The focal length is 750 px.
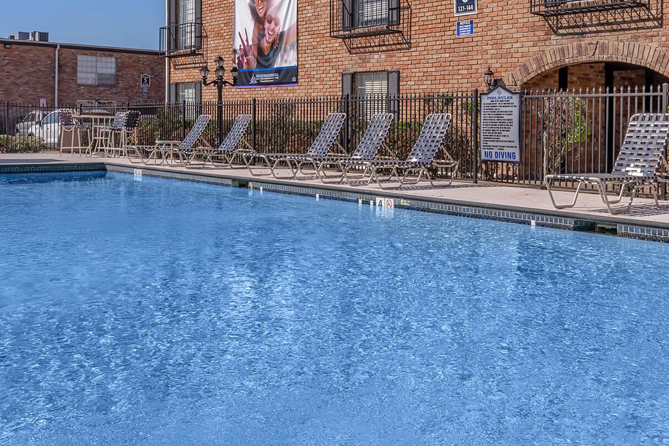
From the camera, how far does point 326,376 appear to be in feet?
13.0

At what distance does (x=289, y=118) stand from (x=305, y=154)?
10.5 feet

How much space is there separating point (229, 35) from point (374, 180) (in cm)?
882

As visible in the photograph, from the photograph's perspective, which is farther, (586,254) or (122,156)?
(122,156)

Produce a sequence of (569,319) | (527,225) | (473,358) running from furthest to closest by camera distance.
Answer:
(527,225)
(569,319)
(473,358)

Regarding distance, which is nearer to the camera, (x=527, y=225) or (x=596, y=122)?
(x=527, y=225)

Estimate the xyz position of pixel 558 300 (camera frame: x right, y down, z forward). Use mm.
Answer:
(1653, 567, 5439)

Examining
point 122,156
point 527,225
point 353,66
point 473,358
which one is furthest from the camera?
point 122,156

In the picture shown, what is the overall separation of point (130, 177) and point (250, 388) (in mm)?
13136

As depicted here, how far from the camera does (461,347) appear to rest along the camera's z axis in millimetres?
4398

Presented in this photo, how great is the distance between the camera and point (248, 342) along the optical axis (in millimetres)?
4581

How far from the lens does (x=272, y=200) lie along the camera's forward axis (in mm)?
11822

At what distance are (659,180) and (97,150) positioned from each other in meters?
16.8

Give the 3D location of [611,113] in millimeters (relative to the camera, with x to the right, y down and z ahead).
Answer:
(4773, -1883, 12399)

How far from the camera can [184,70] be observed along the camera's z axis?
71.2 feet

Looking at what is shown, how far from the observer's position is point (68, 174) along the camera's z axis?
55.2 ft

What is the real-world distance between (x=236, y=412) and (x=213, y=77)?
17909 mm

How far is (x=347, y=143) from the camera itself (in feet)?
52.2

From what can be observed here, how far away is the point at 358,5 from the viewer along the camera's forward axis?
53.4 ft

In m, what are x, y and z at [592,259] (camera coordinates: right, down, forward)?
(2.39, 0.34, 6.79)

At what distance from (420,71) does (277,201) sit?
195 inches

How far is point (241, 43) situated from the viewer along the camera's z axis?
1946 cm

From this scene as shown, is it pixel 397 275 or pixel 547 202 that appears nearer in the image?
pixel 397 275
